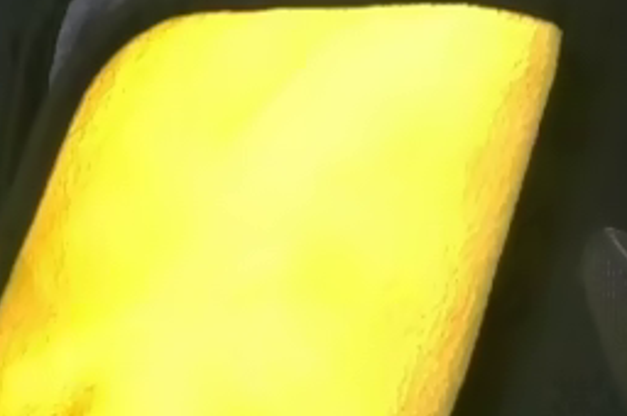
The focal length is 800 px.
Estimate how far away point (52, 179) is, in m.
0.207
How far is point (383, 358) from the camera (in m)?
0.182
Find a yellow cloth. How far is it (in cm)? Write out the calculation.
Position in the image: (219, 368)
Opposite edges: (53, 173), (481, 308)
Size in pixels = sqrt((481 - 53)^2 + (308 - 173)^2) = 449 px
Actual size: about 11.1 cm
Distance from the camera = focal length * actual size / size in pixels = 800 * 11.1 / 449 = 19.8 cm
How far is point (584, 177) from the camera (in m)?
0.209
